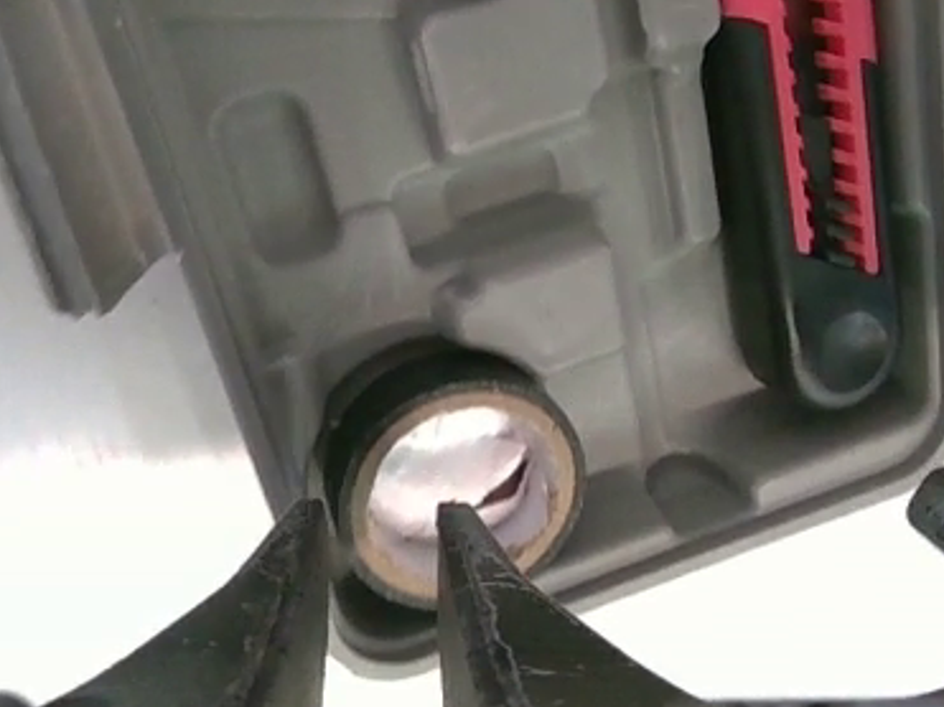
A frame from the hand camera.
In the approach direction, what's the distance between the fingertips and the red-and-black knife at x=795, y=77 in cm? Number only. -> 6
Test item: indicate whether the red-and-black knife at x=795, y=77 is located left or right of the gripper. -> right
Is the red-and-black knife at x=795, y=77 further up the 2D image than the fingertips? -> yes
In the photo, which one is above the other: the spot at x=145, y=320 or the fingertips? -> the spot at x=145, y=320
